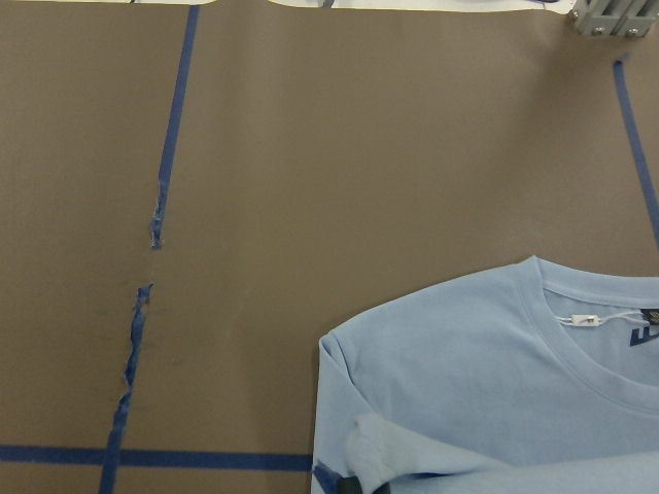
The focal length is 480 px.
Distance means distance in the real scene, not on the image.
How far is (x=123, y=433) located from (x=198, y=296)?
0.103 m

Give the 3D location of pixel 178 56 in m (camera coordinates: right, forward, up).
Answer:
(-0.140, 0.441, 0.179)

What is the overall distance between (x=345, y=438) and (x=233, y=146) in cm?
24.7

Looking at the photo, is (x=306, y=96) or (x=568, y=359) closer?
(x=568, y=359)

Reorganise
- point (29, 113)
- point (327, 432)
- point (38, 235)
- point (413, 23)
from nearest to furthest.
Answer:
point (327, 432) < point (38, 235) < point (29, 113) < point (413, 23)

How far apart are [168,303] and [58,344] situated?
0.264 ft

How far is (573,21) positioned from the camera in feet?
1.511

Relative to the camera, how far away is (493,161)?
0.401 metres

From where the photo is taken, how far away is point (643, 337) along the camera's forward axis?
343mm

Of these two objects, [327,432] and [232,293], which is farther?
[232,293]

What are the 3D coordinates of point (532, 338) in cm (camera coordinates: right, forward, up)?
(14.5, 34.3, -6.3)

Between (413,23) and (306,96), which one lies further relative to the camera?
(413,23)

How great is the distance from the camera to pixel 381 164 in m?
0.399

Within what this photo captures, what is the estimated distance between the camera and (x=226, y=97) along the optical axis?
42.4 centimetres

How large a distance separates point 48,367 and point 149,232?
118mm

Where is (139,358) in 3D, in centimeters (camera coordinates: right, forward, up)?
(-13.3, 33.6, -7.6)

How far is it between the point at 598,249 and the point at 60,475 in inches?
16.30

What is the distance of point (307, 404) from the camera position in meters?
0.325

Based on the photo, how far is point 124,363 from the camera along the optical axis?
33.4 centimetres

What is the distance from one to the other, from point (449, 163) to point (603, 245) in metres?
0.136

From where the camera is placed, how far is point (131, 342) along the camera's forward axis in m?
0.340

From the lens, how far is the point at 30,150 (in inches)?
15.82

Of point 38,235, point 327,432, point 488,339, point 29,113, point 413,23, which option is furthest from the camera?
point 413,23
